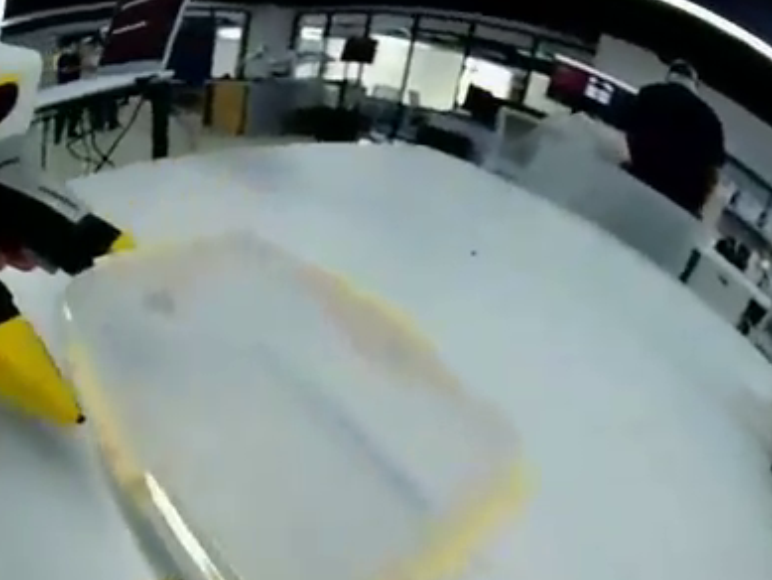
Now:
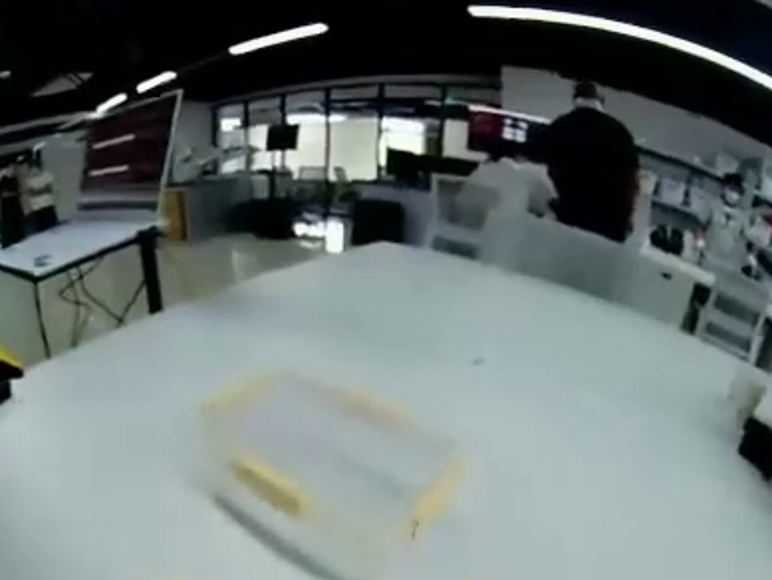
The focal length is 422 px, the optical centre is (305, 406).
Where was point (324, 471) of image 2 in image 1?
[211, 308]
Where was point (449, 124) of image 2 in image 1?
[535, 76]
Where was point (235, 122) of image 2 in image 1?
[316, 31]
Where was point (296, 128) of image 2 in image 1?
[375, 43]
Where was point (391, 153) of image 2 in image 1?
[472, 91]
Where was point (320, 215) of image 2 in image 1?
[387, 135]
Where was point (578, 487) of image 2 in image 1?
[564, 420]
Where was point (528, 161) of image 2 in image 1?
[607, 125]
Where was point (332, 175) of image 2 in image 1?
[406, 99]
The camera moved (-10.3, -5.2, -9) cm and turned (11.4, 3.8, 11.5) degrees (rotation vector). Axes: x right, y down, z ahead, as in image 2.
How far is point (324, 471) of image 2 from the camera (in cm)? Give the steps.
Match in image 1: (211, 308)
Lens distortion: small
Corrected for the turn = (211, 308) rotated by (-11.4, -3.8, -11.5) degrees = (174, 415)
Shift in x = 174 - 324 = -150 px
Pixels from centre = 174 - 305 = -131 px
Depth = (focal length * move right - pixels from centre * move ahead) / shift = (422 * (-10.3) - (-131) * (-9)) / (-150) = (-4346.6 - 1179) / (-150) = -5525.6 / (-150) = 36.8 cm
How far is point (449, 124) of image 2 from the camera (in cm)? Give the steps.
Match in image 1: (535, 76)
Lens distortion: too large to triangulate
Depth by eye: about 447.0 cm
